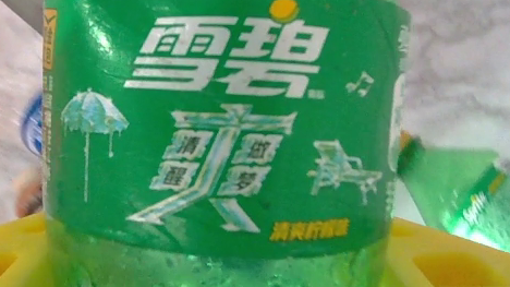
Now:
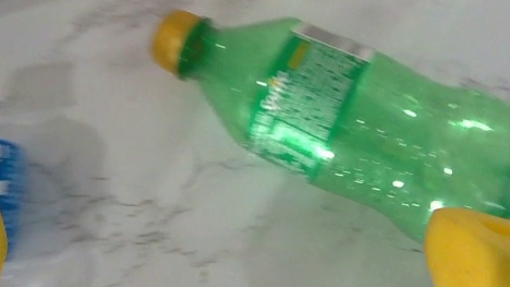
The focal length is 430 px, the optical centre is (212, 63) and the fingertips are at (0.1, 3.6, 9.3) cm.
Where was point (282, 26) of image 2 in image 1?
[482, 157]
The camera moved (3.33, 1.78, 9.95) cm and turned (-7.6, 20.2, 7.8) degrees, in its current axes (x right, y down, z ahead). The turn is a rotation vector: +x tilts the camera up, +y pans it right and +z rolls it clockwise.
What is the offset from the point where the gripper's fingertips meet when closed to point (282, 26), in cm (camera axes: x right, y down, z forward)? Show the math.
In image 1: (482, 157)
Lens distortion: small
With the camera's turn undone = (482, 157) rotated by (7.6, -20.2, -7.8) degrees = (306, 67)
Parallax in y = 67 - 26 = 41 px
Pixels from centre = 67 - 63 = 4 px
Depth = (focal length · move down - pixels from centre · move ahead) / parallax = (430 · 1.78 - 4 · 9.95) / 41 = (765.4 - 39.8) / 41 = 725.6 / 41 = 17.7 cm
Right of the camera = (x - centre x) · depth / focal length = (282 - 212) · 17.7 / 430 = 2.9 cm
Down from the camera = (y - centre y) · depth / focal length = (26 - 63) · 17.7 / 430 = -1.5 cm
From the fingertips = (right, down, depth) - fingertips = (2.9, -1.5, 17.7) - (0.1, 3.6, 9.3) = (2.8, -5.1, 8.4) cm
If I closed now, would that point be between the fingertips? no
